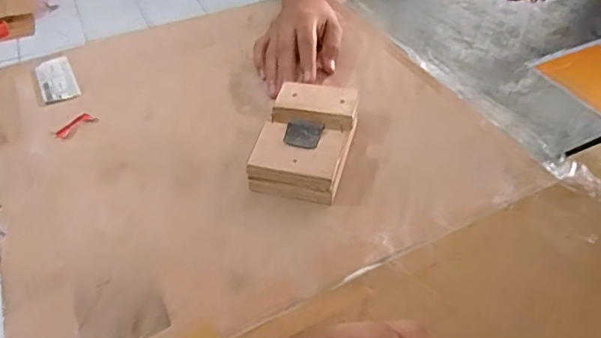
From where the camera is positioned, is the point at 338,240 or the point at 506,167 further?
the point at 506,167

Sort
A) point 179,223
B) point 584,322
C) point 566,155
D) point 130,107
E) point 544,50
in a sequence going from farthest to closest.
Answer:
point 544,50 > point 130,107 > point 566,155 > point 179,223 > point 584,322

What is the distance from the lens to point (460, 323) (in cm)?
35.6

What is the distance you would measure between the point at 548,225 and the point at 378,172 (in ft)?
0.49

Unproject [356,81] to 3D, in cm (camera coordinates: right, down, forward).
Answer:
(6.4, -10.1, 56.9)

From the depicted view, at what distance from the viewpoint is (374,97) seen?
1.778ft

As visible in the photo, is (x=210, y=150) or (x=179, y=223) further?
(x=210, y=150)

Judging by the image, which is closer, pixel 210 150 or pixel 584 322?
pixel 584 322

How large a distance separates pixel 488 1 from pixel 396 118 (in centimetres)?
32.7

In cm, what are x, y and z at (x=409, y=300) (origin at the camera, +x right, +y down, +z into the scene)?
(8.1, 9.7, 37.1)

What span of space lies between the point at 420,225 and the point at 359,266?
0.07 m

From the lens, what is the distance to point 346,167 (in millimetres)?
467

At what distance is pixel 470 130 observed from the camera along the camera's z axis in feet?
1.63

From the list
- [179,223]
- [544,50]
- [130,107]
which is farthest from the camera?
[544,50]

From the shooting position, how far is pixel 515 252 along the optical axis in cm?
39.6

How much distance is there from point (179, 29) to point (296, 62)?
0.22 metres

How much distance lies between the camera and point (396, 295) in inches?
14.71

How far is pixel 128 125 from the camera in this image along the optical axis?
52.9cm

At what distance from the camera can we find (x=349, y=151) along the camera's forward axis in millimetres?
483

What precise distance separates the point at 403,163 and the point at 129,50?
390 millimetres

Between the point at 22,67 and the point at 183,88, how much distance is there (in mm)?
217

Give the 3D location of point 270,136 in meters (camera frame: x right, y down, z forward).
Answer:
(-0.027, -0.029, 0.453)

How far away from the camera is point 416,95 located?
545 mm
